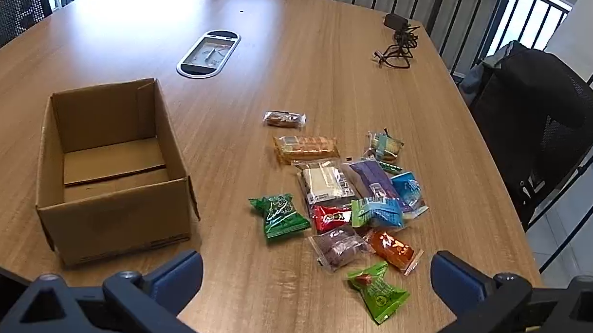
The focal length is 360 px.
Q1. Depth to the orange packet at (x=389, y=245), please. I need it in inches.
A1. 16.5 inches.

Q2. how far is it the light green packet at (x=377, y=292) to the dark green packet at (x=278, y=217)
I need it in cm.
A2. That's roughly 14.1 centimeters.

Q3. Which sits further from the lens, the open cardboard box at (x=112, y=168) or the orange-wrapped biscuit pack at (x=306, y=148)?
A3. That would be the orange-wrapped biscuit pack.

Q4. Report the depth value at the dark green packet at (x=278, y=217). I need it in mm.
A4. It's roughly 415 millimeters from the lens.

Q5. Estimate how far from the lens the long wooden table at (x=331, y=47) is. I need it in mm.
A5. Looks like 878 millimeters.

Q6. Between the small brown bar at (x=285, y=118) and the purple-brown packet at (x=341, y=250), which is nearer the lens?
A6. The closer one is the purple-brown packet.

